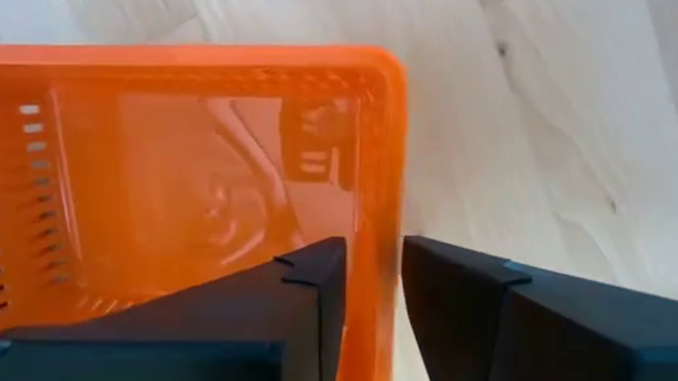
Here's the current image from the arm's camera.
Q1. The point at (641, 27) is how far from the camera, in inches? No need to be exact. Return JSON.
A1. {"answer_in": 6}

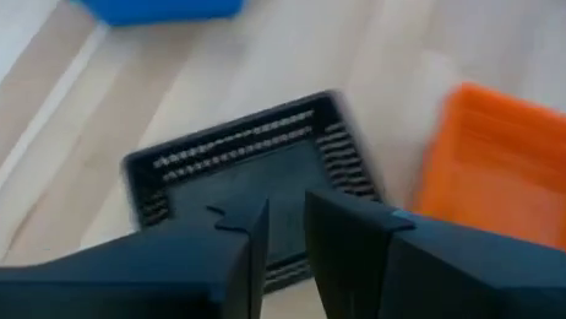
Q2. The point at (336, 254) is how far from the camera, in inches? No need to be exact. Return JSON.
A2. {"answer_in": 3}

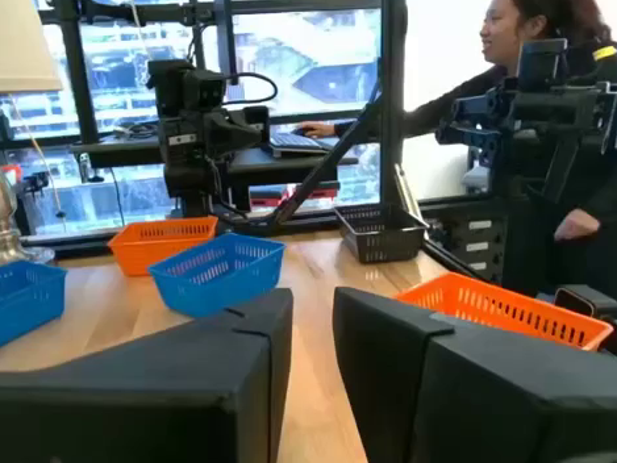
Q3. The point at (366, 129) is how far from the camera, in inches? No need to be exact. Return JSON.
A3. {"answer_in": 33}

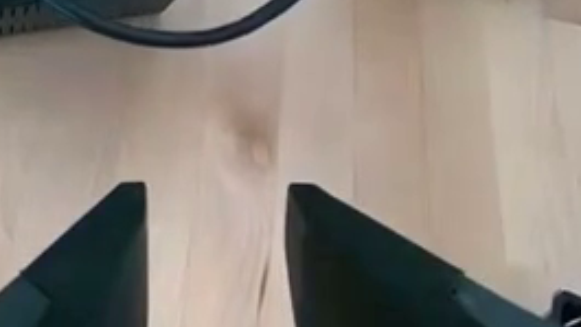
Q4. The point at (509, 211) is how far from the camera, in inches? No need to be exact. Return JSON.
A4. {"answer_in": 19}

